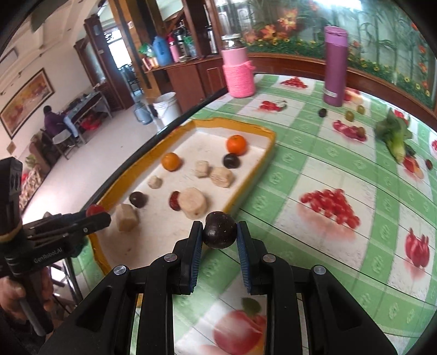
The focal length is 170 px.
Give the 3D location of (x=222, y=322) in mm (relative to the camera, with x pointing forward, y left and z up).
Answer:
(128, -5, -151)

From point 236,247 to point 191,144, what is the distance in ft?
0.71

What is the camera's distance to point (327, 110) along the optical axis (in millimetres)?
332

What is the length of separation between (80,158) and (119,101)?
1.56 m

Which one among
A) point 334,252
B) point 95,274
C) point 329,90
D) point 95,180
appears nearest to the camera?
point 334,252

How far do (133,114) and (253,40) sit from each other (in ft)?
8.42

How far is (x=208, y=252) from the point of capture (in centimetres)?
18.6

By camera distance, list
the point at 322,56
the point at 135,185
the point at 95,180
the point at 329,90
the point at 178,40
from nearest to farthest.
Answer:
the point at 135,185 → the point at 329,90 → the point at 322,56 → the point at 178,40 → the point at 95,180

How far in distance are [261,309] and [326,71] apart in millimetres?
497

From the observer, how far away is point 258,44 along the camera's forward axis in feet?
3.11

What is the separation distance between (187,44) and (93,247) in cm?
178.3

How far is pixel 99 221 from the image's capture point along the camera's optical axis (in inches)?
5.86

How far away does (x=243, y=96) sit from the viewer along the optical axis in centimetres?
42.3

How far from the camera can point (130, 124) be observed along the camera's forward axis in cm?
242.2

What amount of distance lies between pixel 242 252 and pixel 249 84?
434 mm

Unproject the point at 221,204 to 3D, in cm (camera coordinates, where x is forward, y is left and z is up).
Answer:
(22.5, -0.4, -3.6)

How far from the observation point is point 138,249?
202mm

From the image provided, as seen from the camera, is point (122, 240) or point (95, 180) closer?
point (122, 240)

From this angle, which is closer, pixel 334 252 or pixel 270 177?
pixel 334 252

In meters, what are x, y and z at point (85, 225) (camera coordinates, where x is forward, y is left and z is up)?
(0.131, 0.139, -0.049)

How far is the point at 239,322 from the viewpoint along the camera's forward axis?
12.5cm

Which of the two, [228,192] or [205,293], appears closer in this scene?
[205,293]

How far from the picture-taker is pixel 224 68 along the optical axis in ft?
1.25
